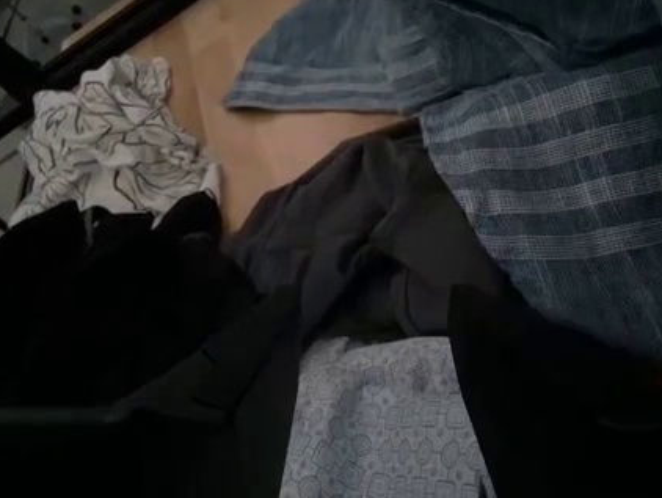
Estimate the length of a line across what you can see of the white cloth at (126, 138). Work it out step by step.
Real size ≈ 13.4 cm
Edge pixels: (22, 141), (193, 137)
Size in pixels = sqrt((193 - 22)^2 + (141 - 137)^2) = 171 px
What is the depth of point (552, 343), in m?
0.076
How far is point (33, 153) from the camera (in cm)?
38.3
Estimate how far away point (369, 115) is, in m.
0.339
